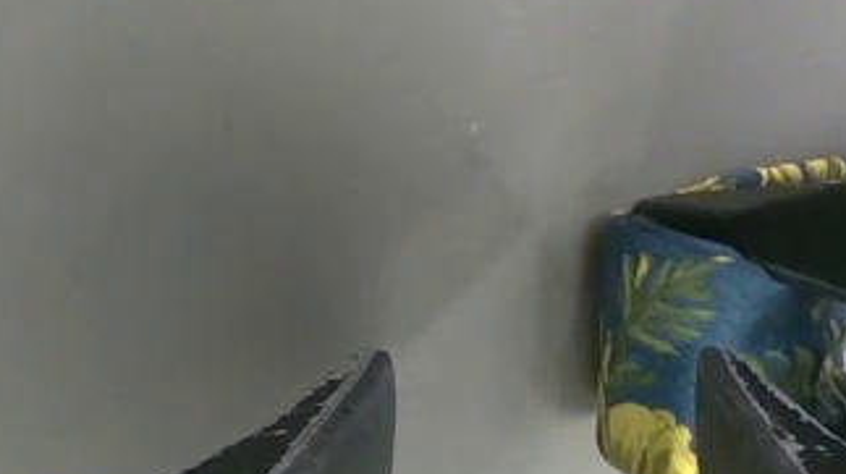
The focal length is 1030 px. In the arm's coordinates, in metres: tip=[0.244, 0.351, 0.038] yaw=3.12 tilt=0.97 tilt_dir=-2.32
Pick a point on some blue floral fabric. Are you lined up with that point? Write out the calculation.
Blue floral fabric: at (677, 294)
Spot straight below the gripper: (444, 327)
Gap right in the picture ≈ 0.026 m
Gap up in the picture ≈ 0.006 m
Picture right, in the arm's axes = (cos(yaw), sin(yaw)) = (cos(3.12), sin(3.12)) = (-1.000, 0.022)
Picture up, in the arm's axes = (-sin(yaw), cos(yaw)) = (-0.022, -1.000)
Move = gap right * picture right + gap up * picture up = 0.026 * (-1.000, 0.022) + 0.006 * (-0.022, -1.000) = (-0.026, -0.005) m
New position = tip + move = (0.244, 0.351) + (-0.026, -0.005) = (0.218, 0.346) m
Length of the move = sqrt((-0.026)^2 + (-0.005)^2) = 0.026 m
Lined up (within 0.02 m)? 0.026 >= 0.02, so no
